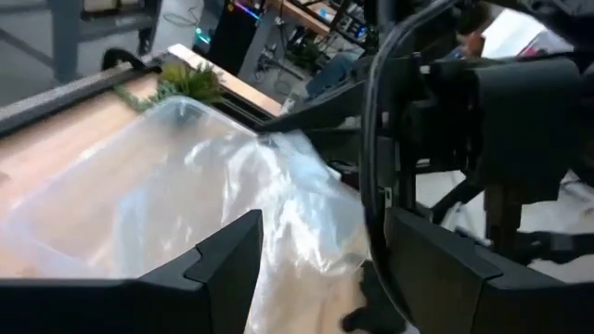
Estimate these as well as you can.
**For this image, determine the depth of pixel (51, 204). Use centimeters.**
35.9 cm.

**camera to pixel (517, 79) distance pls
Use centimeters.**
12.3 cm.

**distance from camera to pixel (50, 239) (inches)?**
13.2 in.

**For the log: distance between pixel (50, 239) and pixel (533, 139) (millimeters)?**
441 mm.

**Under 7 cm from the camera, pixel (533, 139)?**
No.

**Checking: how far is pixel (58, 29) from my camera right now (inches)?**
46.6 in.

